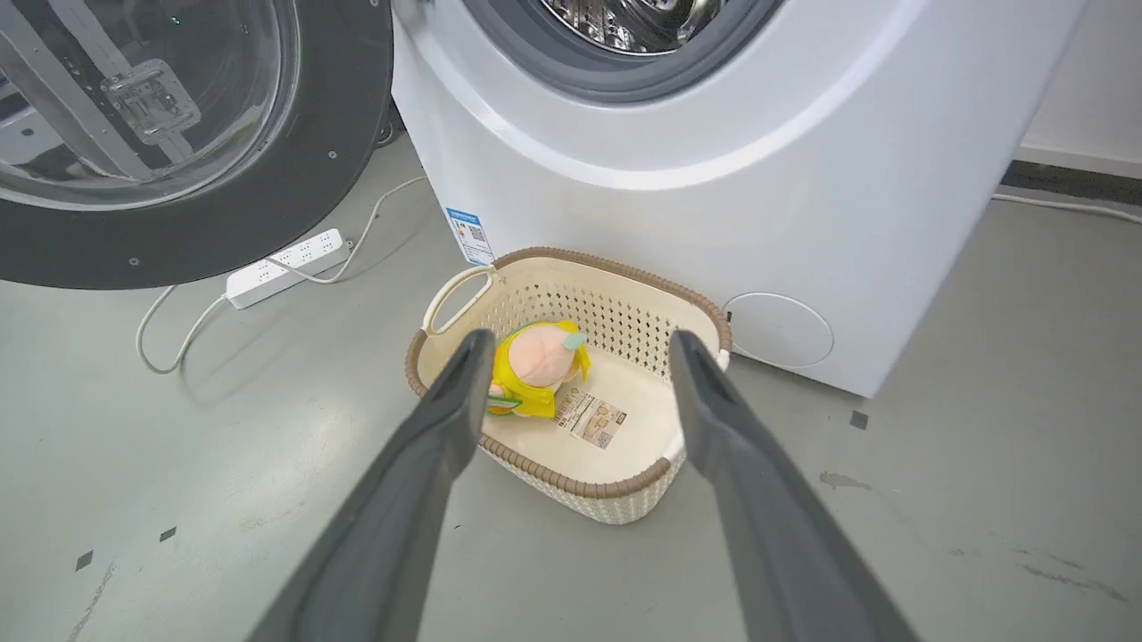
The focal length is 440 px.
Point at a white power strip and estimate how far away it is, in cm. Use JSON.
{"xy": [318, 252], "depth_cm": 88.5}
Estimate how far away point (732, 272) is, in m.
0.443
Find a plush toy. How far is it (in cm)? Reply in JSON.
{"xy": [541, 353], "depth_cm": 44.4}
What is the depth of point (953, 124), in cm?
26.2
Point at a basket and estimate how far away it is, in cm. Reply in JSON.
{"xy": [596, 466], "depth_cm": 49.0}
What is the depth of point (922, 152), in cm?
28.2
